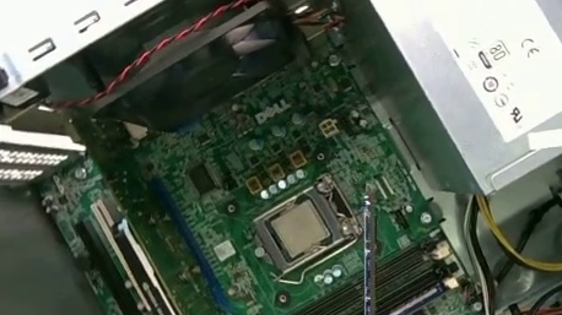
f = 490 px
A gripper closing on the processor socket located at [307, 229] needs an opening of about 47 mm.
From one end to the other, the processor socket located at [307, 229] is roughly 67 mm.
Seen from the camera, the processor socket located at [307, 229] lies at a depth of 345 mm.
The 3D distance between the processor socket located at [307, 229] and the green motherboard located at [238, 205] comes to 54 mm.
